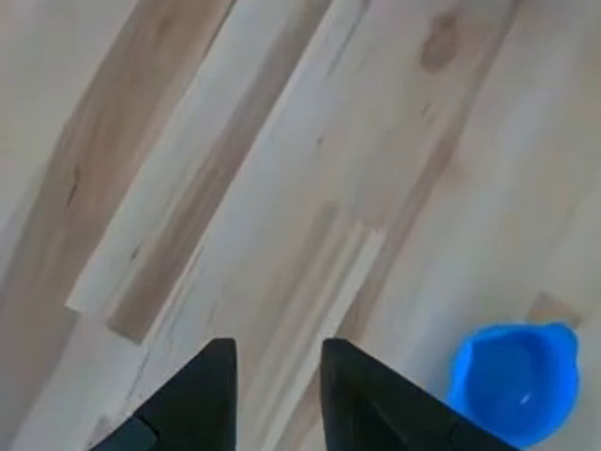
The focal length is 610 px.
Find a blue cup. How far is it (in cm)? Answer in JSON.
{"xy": [513, 391], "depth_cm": 31.9}
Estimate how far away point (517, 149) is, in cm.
34.5
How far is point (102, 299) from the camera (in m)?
0.313
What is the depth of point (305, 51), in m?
0.328
